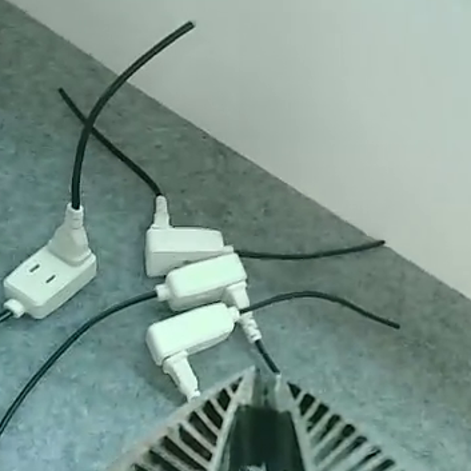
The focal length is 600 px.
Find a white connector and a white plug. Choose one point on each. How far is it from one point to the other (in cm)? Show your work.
White connector: at (46, 280), depth ≈ 35.4 cm
White plug: at (171, 247), depth ≈ 38.3 cm
Gap in the image plane ≈ 6.9 cm
Depth gap = 38.3 − 35.4 = 2.9 cm
Total distance = √(gap in the image plane² + depth gap²) = √(6.9² + 2.9²) = 7.5 cm
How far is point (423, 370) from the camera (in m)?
0.422
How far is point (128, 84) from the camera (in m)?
0.490
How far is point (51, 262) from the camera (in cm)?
36.1
